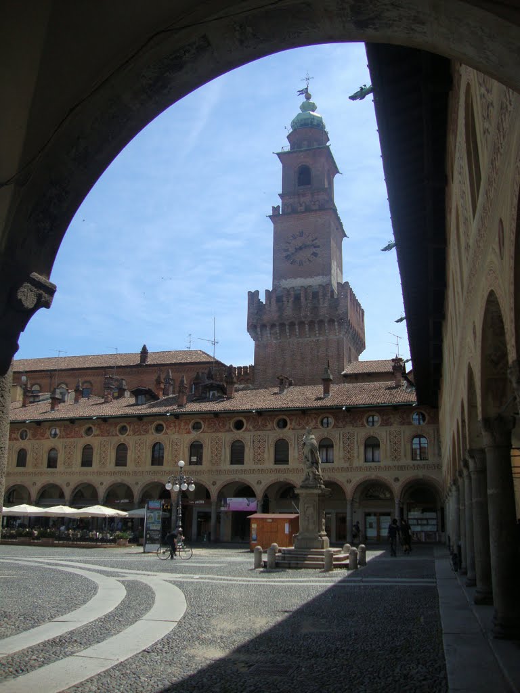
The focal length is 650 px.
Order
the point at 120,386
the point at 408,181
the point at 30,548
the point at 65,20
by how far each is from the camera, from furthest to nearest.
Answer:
1. the point at 120,386
2. the point at 30,548
3. the point at 408,181
4. the point at 65,20

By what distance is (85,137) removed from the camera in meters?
3.27

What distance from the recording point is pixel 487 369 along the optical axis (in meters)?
8.69

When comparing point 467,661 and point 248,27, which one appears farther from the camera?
point 467,661

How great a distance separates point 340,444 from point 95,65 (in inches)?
1488

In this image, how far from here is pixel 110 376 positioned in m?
55.5

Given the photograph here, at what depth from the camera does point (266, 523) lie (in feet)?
92.2

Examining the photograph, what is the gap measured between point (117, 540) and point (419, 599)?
2444 centimetres

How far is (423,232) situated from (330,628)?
7579 millimetres

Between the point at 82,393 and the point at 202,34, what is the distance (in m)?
60.6

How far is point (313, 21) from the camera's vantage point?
11.4ft

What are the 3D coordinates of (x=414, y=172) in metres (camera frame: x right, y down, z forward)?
(2.61, -2.94, 10.98)

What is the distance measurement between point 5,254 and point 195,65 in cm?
148

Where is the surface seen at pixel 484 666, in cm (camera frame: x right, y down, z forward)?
(240, 343, 696)

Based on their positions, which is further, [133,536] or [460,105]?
[133,536]

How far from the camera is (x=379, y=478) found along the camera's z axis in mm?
38562

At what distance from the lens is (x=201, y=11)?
3156mm

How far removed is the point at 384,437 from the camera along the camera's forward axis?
3909cm

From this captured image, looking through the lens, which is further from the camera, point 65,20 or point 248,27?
point 248,27

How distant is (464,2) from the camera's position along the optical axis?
307 cm

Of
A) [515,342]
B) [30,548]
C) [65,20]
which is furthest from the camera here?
[30,548]

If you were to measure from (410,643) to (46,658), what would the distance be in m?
4.72

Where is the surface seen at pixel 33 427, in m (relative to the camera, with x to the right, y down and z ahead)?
(-16.55, 5.91, 47.53)
